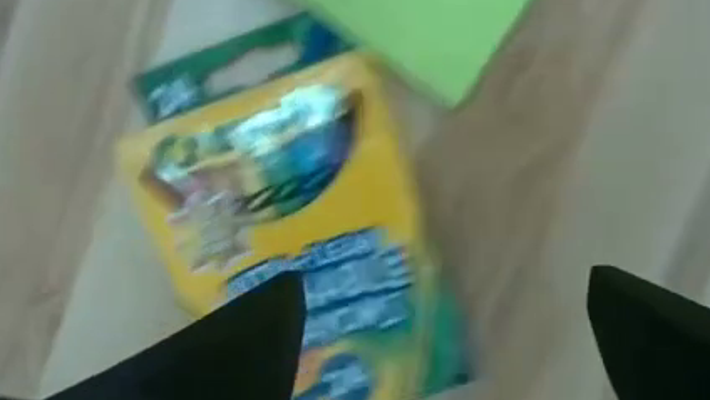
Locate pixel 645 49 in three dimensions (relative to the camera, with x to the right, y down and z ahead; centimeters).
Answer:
(9.1, -4.7, 16.2)

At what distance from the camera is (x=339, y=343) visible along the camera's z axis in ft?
0.472

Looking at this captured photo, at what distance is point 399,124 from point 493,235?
0.153 ft

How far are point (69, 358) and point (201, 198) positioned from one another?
87mm

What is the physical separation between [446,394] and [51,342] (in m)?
0.132

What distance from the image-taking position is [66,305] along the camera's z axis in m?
0.183

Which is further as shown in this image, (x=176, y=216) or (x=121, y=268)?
(x=121, y=268)

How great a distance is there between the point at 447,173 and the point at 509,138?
2.2cm

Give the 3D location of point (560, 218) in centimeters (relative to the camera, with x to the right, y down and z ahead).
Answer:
(6.6, 0.6, 17.1)

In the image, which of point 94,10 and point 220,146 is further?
point 94,10

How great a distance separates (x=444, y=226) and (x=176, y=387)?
12.1 cm

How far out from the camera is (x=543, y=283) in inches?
6.84

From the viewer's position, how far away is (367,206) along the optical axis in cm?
14.1

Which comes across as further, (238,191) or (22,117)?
(22,117)

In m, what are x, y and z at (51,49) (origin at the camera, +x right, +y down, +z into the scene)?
(-0.093, -0.046, 0.172)

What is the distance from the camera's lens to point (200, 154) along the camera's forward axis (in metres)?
0.141

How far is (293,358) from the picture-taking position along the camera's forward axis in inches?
3.89

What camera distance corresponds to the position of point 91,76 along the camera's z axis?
172 mm

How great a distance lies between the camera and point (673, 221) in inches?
6.65

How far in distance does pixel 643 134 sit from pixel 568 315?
63 millimetres

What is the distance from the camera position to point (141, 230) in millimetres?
179
